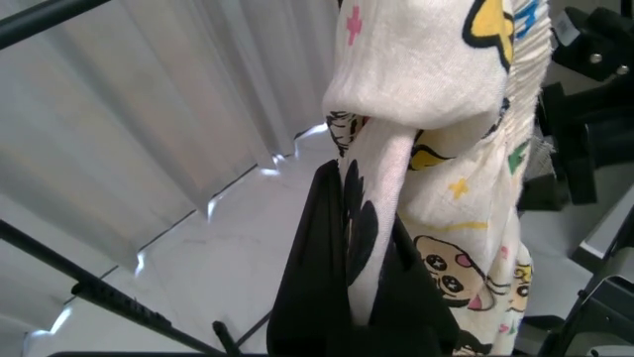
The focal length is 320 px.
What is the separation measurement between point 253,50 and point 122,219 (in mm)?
912

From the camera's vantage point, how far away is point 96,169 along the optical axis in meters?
1.18

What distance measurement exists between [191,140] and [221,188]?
0.34 meters

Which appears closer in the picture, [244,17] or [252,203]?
[244,17]

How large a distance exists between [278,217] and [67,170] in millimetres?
822

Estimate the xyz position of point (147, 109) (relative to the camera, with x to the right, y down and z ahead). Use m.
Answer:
(-0.628, -0.266, 1.183)

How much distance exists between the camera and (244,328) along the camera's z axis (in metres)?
1.18

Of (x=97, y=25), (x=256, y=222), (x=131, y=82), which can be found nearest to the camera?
(x=97, y=25)

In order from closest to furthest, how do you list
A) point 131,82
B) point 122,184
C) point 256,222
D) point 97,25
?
point 97,25, point 131,82, point 122,184, point 256,222

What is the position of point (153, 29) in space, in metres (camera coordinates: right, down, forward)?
(-0.542, -0.505, 1.054)

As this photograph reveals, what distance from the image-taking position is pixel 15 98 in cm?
92.2

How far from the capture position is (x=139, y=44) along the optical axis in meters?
1.05

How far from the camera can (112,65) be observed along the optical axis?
1.04m

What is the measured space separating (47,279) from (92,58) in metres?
0.93

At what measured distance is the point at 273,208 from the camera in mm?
1521

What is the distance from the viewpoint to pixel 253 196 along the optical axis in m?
1.59

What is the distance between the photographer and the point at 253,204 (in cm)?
156.3

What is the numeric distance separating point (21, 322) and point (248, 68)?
1365 mm

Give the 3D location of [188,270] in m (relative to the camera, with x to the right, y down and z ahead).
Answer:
(-0.556, 0.391, 1.396)

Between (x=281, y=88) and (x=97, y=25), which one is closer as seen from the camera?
(x=97, y=25)

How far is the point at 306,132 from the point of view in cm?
180.5

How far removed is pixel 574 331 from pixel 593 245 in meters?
0.81

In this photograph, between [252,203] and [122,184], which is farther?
[252,203]
